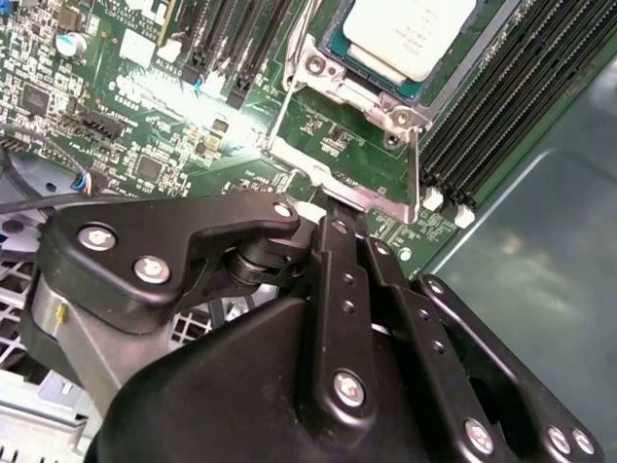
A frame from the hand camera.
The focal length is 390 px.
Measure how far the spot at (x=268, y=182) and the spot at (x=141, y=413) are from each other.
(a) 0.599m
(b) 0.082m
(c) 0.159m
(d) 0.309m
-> c
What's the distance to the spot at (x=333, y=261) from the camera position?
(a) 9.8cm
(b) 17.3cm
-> a
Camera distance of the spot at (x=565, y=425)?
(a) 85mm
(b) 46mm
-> a
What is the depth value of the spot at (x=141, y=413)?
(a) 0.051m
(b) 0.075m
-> a
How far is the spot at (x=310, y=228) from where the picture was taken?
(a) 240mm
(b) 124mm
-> b
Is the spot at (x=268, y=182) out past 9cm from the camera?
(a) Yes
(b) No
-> a
